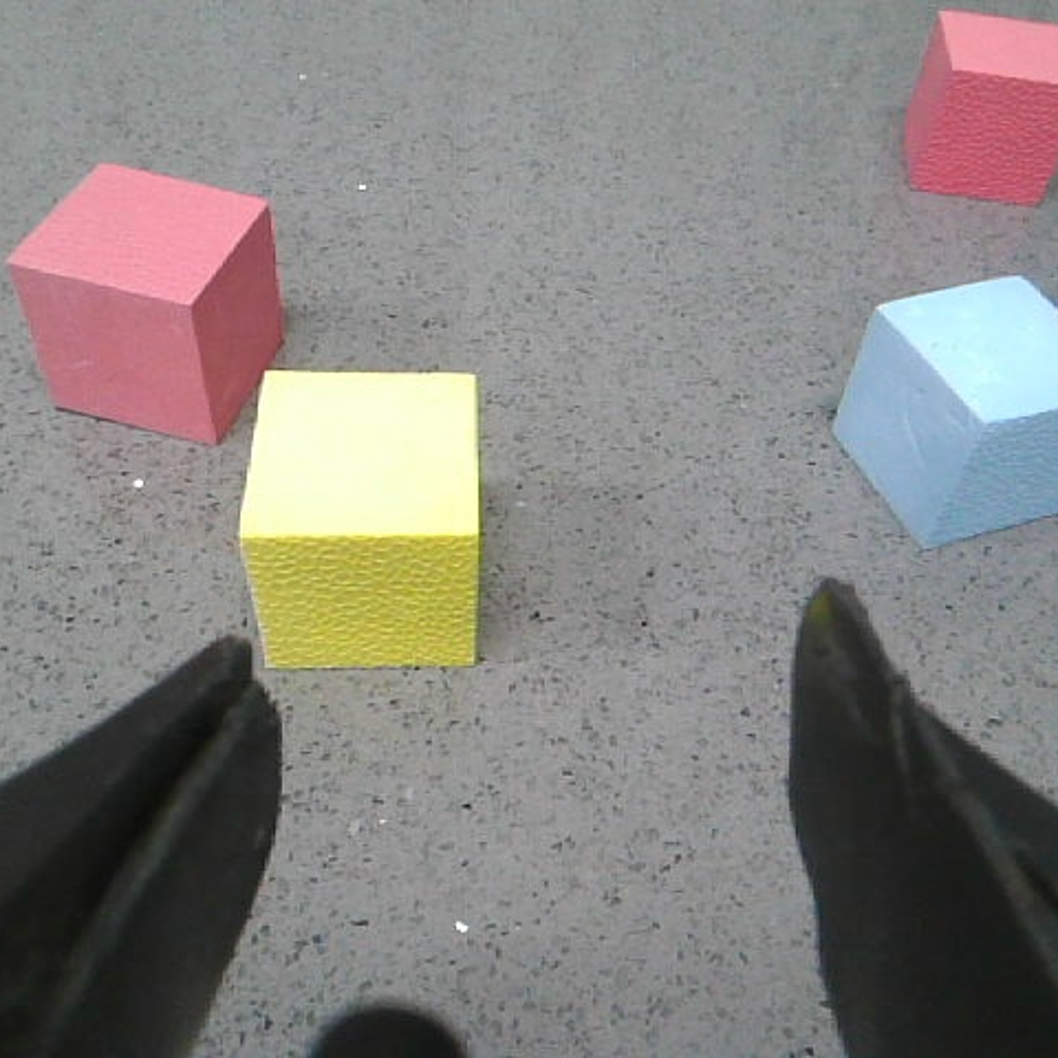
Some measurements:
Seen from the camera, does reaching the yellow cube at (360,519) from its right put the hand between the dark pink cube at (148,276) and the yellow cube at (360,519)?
no
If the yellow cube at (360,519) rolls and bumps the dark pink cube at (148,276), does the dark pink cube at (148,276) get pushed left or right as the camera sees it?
left
